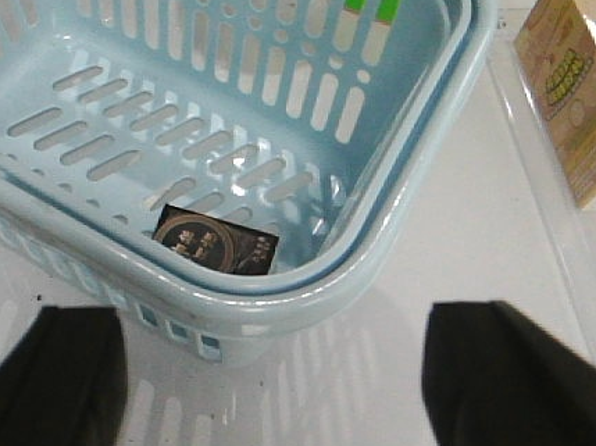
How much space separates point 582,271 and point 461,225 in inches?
3.24

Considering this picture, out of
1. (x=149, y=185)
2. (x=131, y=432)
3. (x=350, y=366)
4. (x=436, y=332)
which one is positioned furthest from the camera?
(x=149, y=185)

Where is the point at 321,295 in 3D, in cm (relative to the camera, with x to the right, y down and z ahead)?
(0.8, 2.4, 23.5)

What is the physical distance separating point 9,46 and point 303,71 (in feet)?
0.675

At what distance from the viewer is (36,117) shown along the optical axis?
1.516 feet

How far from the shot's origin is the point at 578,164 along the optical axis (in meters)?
0.479

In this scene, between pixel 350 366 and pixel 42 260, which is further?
pixel 350 366

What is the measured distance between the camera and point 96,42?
1.617 ft

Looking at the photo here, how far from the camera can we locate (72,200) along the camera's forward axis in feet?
0.786

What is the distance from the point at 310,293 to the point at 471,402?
140 millimetres

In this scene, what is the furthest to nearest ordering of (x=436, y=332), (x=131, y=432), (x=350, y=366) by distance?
(x=350, y=366) → (x=131, y=432) → (x=436, y=332)

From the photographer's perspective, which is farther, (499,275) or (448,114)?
(499,275)

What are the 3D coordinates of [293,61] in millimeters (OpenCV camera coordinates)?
(-2, -101, 422)

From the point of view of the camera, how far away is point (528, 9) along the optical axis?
539 millimetres

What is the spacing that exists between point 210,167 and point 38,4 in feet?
0.545

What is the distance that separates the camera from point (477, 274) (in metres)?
0.460

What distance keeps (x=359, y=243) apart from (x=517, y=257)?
0.256 meters

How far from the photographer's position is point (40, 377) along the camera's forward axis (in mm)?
93

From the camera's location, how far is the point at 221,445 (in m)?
0.389

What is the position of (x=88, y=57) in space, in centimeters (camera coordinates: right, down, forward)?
(-15.5, -12.2, 49.1)

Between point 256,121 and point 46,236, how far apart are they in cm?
25.8

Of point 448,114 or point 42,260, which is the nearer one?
point 448,114

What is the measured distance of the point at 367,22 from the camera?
1.229ft
